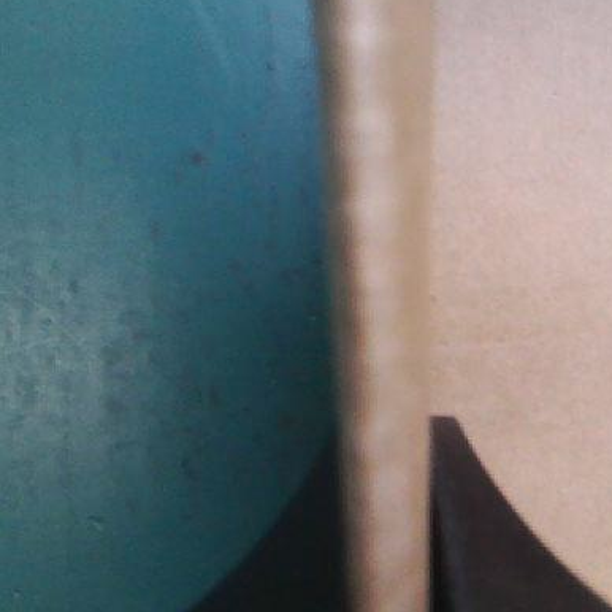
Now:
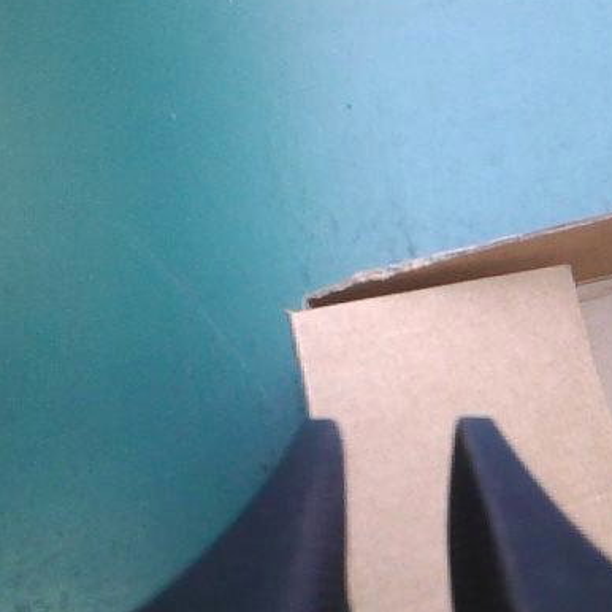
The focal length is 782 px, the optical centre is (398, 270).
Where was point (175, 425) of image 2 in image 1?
[33, 57]
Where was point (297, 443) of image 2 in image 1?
on the gripper
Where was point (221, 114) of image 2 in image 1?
out of view
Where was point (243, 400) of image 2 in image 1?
[159, 32]
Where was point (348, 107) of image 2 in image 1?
out of view
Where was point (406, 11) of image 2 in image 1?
out of view
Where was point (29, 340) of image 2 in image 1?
out of view
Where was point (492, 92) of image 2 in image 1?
out of view
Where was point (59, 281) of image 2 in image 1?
out of view
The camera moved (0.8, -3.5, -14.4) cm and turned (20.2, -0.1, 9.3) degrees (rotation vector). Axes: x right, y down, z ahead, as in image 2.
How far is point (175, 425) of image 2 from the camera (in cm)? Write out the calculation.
In image 1: (33, 57)
Lens distortion: small
Corrected for the turn = (33, 57) rotated by (-20.2, 0.1, -9.3) degrees = (35, 397)
Disparity in x = 35 - 175 = -140 px
Pixels from centre = 35 - 398 = -363 px
Depth = (focal length * move right - pixels from centre * move ahead) / disparity = (782 * 0.8 - (-363) * (-14.4)) / (-140) = (625.6 - 5227.2) / (-140) = -4601.6 / (-140) = 32.9 cm
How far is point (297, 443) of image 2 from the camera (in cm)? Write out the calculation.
In image 1: it moves with the camera, so can't triangulate
Estimated depth ≈ 10.6 cm
